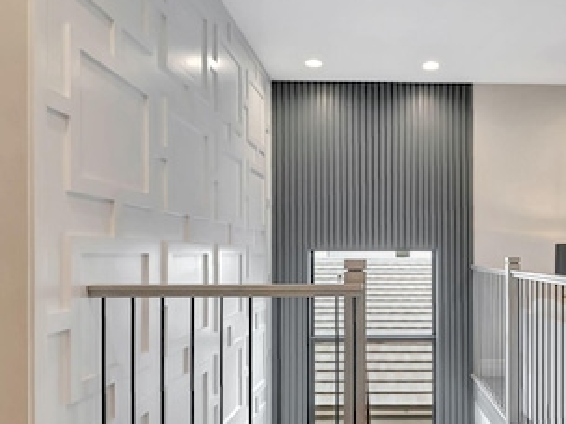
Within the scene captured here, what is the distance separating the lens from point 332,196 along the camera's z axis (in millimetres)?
6027

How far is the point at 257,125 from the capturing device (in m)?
5.34

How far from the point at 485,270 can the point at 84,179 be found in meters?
3.73

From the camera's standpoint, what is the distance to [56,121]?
2.16 m

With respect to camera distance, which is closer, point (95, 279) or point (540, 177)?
point (95, 279)

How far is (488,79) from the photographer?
5754 millimetres

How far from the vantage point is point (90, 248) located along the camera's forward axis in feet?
7.61

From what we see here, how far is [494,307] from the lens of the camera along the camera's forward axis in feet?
17.0

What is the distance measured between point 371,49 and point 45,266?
347 cm

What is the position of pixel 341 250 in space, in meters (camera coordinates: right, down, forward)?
(0.52, 0.34, 6.02)

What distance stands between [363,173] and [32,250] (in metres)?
4.26

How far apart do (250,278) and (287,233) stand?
3.75ft

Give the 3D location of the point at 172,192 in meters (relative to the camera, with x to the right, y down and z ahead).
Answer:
(-0.48, -0.08, 3.18)

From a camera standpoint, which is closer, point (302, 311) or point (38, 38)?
point (38, 38)

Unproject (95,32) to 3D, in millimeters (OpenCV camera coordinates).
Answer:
(-599, -584, 2421)

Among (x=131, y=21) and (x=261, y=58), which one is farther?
(x=261, y=58)

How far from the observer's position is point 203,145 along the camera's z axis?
3.72 metres

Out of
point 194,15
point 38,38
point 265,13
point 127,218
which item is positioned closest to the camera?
point 38,38

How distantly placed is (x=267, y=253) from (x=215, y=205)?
1832 mm

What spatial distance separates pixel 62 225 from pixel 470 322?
14.3ft

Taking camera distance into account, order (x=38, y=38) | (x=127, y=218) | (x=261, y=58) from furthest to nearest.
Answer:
1. (x=261, y=58)
2. (x=127, y=218)
3. (x=38, y=38)

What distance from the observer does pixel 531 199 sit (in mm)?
5913

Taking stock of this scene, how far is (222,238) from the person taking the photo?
4140 millimetres
